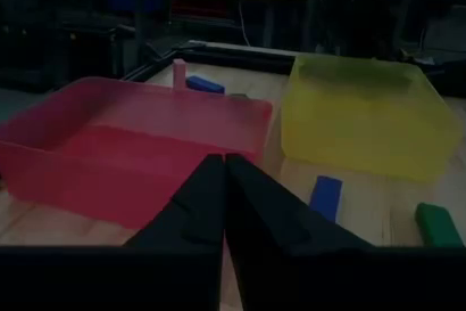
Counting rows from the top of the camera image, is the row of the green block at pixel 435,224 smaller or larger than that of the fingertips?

larger

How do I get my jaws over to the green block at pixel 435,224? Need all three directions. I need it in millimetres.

203 mm to the right; 149 mm down; 170 mm forward

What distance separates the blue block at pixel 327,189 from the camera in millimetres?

about 363 mm

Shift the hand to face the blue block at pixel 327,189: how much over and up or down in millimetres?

123 mm to the right; 143 mm down

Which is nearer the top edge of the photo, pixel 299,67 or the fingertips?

pixel 299,67

